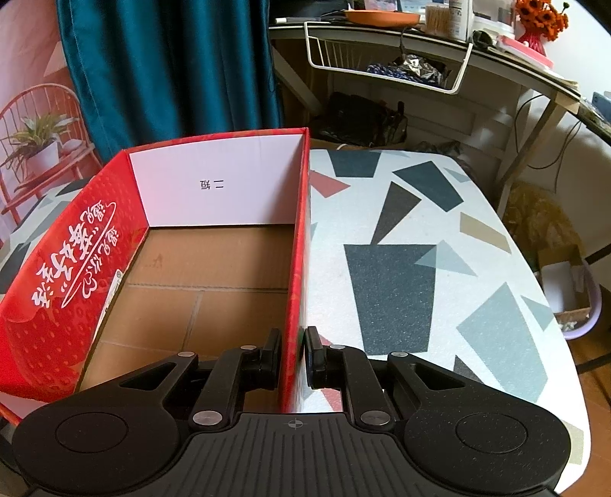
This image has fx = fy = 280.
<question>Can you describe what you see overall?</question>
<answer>A big open red box with a brown bottom and white inner sides stands on a patterned table, with my black gripper in the foreground. Behind it are a teal curtain, a pink backdrop showing a chair and a plant, and a cluttered desk with a white wire basket under it. On the right, more items are stored in a tub near the floor.</answer>
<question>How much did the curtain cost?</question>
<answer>I can't tell from the photo.</answer>
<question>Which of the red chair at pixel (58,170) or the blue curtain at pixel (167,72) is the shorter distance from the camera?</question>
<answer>the blue curtain</answer>
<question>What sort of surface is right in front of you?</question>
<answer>It's a table with a white covering patterned with geometric shapes in grey, pale blue, pink and beige.</answer>
